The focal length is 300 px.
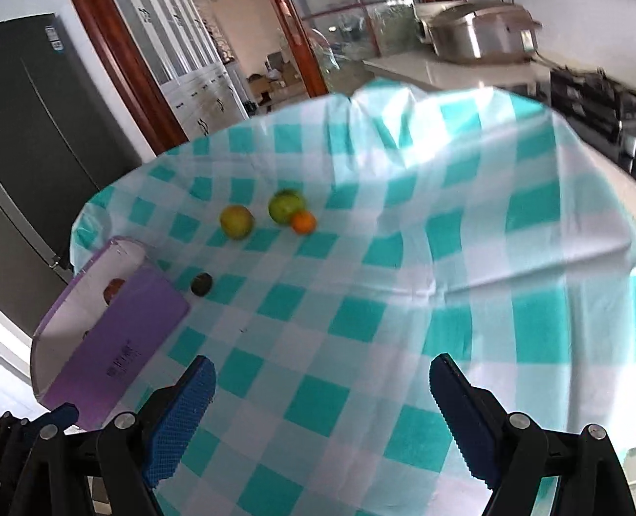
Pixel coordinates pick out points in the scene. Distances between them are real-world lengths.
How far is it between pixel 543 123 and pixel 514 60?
63.7 centimetres

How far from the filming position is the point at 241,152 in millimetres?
579

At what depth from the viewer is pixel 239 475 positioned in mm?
244

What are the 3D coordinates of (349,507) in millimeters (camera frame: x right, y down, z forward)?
(27, 219, 196)

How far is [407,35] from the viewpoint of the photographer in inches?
48.14

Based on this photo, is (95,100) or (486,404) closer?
(486,404)

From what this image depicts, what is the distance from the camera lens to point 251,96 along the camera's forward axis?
460.4 centimetres

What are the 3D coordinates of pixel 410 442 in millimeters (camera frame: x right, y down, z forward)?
(83, 165, 225)

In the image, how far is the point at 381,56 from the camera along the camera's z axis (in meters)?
1.167

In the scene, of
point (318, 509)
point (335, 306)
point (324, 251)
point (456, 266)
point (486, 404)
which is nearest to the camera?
point (486, 404)

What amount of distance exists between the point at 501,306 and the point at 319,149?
403 millimetres

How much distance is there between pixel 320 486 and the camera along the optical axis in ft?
0.716

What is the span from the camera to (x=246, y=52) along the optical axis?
4.562 metres

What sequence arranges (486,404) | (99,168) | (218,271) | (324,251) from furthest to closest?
(99,168), (218,271), (324,251), (486,404)

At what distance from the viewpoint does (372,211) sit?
0.471m

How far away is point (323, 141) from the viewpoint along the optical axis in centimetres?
50.1

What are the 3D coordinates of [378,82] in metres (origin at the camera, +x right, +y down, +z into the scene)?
(0.101, -0.301, 0.444)

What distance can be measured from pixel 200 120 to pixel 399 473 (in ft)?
6.829

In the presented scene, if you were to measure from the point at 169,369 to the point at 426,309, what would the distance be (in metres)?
0.357

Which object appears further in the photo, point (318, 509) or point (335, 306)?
point (335, 306)

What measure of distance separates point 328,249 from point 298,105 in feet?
0.876

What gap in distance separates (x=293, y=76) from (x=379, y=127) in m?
5.787

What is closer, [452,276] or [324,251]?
[452,276]
